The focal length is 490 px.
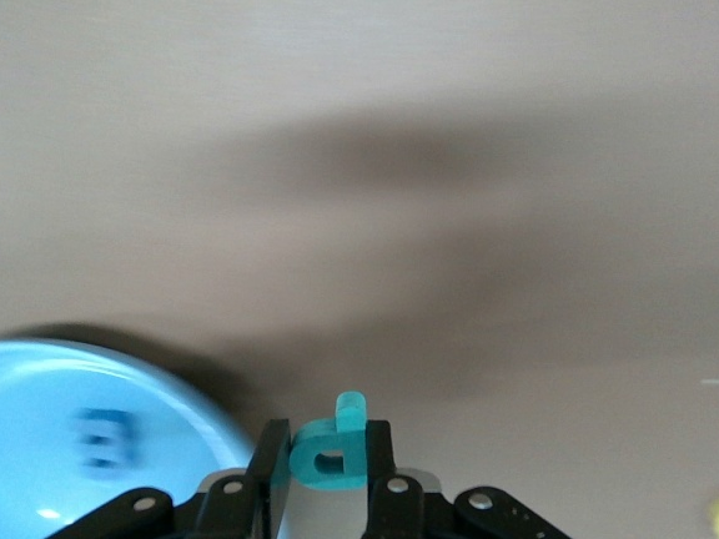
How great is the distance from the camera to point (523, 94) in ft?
0.593

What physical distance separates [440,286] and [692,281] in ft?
0.351

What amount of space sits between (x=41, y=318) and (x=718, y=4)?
0.990 feet

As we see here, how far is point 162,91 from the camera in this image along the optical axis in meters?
0.185

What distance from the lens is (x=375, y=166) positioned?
0.193 m

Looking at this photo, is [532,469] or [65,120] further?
[532,469]

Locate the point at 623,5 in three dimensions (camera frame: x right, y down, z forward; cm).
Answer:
(9.3, -9.3, 16.9)

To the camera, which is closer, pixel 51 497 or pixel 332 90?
pixel 332 90

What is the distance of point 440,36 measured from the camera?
0.573 ft

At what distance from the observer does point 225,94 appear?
0.607 ft

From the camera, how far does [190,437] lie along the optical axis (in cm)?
23.5

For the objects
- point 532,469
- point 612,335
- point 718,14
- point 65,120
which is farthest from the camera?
point 532,469

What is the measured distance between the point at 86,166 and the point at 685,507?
0.328 meters

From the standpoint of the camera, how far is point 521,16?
0.562 feet

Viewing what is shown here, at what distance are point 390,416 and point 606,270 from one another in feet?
0.388

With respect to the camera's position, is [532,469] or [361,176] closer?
[361,176]

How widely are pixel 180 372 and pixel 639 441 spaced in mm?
224

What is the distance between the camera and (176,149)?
0.633 feet

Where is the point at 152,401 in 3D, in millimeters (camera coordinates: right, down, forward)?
(-97, 62, 227)

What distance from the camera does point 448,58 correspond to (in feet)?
0.581

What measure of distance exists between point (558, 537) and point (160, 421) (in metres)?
0.192

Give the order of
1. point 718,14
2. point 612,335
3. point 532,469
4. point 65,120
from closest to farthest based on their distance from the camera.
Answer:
point 718,14, point 65,120, point 612,335, point 532,469

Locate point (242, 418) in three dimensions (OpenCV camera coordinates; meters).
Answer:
(-0.058, 0.074, 0.238)
